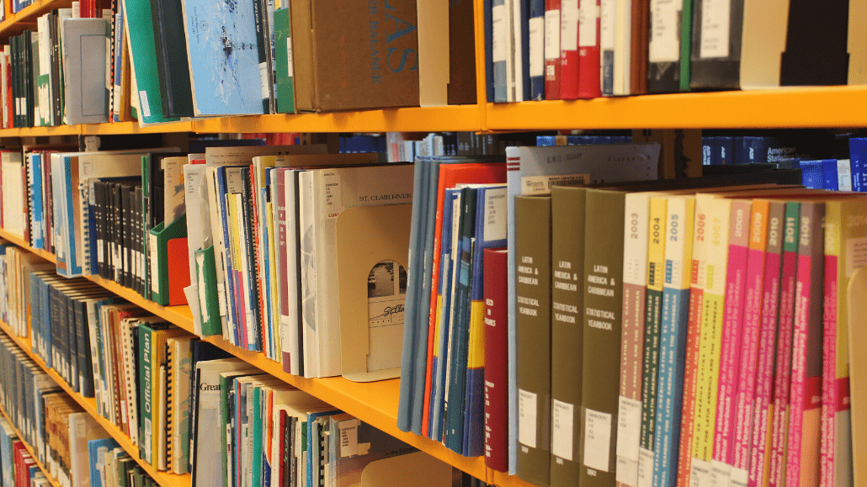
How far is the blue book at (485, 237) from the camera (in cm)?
86.2
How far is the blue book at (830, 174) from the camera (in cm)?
128.0
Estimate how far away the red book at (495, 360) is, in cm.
83.9
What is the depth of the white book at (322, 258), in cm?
118.3
